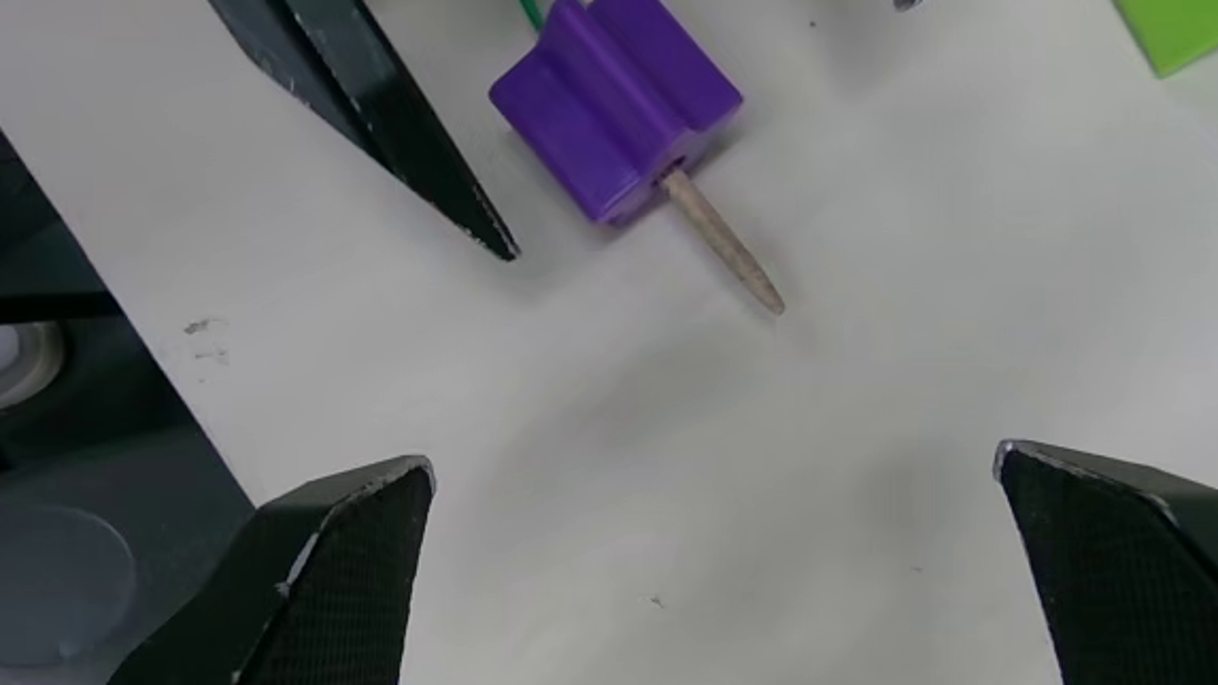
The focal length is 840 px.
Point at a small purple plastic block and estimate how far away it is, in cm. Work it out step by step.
Position in the image: (617, 101)
Opposite edges: (547, 20), (672, 165)
Span in pixels = sqrt((672 - 547)**2 + (165 - 20)**2) = 191 px
Actual span ~ 3.0 cm
Depth = focal length * actual span / span in pixels = 840 * 3.0 / 191 = 13.2 cm
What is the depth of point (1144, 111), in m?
0.160
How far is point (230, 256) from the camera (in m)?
0.150
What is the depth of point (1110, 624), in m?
0.080
